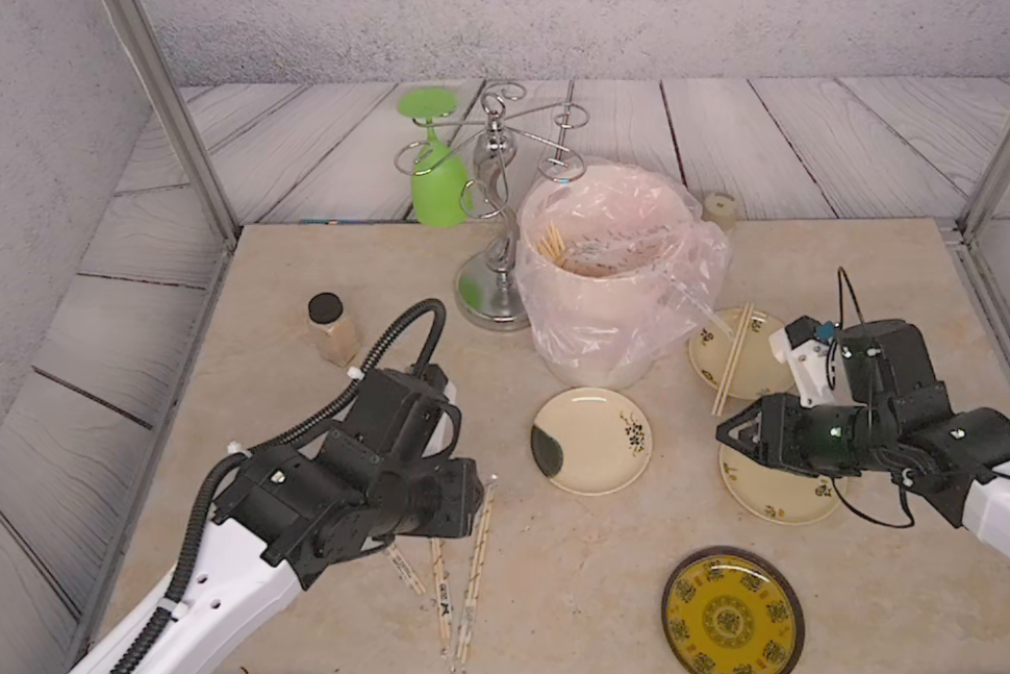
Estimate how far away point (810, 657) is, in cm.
82.7
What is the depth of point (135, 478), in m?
1.012
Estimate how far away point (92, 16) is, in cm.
93.1
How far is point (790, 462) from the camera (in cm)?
70.1
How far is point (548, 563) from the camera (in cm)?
89.5
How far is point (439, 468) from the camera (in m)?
0.671
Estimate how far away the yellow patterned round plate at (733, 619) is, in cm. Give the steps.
Endpoints: (684, 668), (782, 570)
Real size ~ 15.1 cm
Size in the image = sqrt((782 - 684)**2 + (668 - 570)**2) = 139 px
Focal length ~ 790 px
Depth = focal length * real size / size in the image = 790 * 15.1 / 139 = 85.8 cm
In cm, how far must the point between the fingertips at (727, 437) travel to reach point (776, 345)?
10.8
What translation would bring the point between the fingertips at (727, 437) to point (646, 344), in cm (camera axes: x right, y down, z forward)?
-7.4, -8.9, 7.7
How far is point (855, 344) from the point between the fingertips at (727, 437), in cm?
20.5
